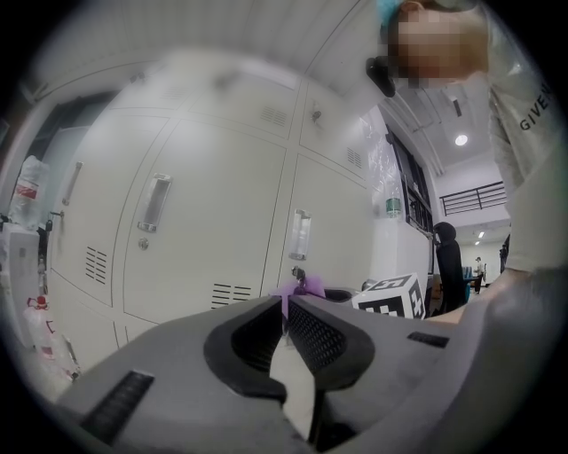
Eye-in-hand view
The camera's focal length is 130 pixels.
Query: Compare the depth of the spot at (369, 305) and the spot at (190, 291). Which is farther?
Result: the spot at (190, 291)
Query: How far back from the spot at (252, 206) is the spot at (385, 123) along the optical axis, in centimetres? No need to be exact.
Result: approx. 230 cm
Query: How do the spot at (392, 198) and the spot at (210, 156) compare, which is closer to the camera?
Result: the spot at (210, 156)
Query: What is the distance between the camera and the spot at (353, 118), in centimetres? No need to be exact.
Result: approx. 46 cm
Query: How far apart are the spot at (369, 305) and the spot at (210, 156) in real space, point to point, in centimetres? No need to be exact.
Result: approx. 35 cm
